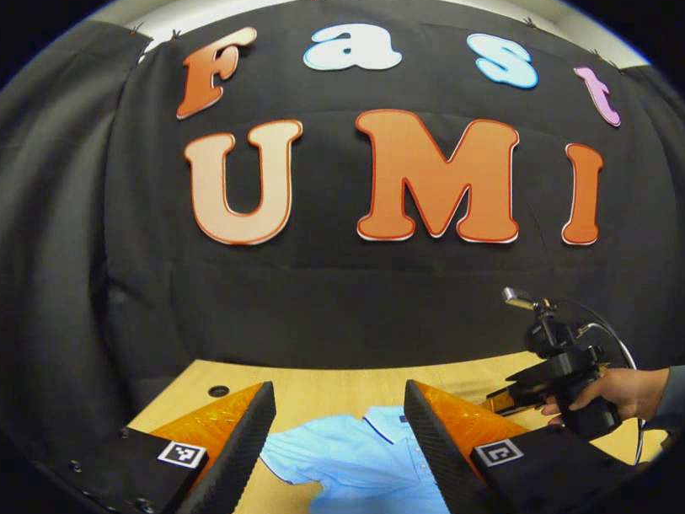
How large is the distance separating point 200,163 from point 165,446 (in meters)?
0.691

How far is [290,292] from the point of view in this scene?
0.627 m

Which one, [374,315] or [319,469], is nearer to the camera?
[319,469]

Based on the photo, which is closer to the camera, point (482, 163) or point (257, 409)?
point (257, 409)

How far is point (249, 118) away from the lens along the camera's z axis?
53.9 cm

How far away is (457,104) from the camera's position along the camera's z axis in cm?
47.7

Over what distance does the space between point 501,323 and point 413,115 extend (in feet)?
1.992

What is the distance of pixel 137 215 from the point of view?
0.622 metres

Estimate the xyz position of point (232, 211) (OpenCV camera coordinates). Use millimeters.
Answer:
(-258, -126, 592)

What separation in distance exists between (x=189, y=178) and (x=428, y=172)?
0.578 metres

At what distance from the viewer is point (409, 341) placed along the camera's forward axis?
2.087 feet

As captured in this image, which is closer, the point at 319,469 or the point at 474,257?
the point at 319,469

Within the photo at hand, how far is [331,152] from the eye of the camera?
21.05 inches

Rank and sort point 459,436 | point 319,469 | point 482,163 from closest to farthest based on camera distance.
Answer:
point 459,436, point 319,469, point 482,163

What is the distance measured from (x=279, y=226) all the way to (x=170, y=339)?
0.568 metres

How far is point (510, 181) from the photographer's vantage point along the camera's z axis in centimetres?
50.3

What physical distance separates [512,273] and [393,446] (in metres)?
0.505

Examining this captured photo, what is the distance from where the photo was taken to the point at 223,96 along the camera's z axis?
21.04 inches

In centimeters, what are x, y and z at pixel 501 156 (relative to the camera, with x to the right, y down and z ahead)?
(35.6, -26.1, 48.9)

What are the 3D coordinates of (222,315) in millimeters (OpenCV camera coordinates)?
(-333, 181, 675)

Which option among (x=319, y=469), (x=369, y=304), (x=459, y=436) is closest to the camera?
(x=459, y=436)

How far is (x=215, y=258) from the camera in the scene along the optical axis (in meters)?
0.635

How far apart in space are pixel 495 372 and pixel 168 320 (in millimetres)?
974
